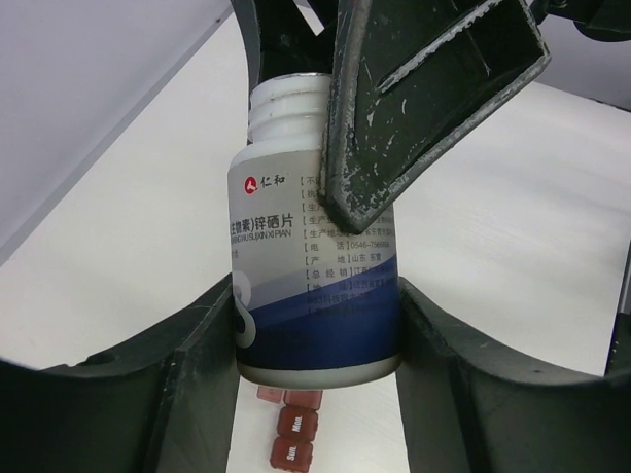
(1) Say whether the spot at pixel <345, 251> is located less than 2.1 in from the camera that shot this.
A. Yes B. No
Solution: B
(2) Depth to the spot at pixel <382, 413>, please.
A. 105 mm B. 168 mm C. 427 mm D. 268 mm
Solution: C
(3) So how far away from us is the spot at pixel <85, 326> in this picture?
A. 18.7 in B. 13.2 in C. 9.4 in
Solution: A
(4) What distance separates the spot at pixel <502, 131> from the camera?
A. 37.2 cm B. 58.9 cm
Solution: B
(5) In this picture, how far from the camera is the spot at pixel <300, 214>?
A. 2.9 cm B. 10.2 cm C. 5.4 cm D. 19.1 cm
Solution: B
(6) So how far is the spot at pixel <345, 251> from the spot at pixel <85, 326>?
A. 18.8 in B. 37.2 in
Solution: A
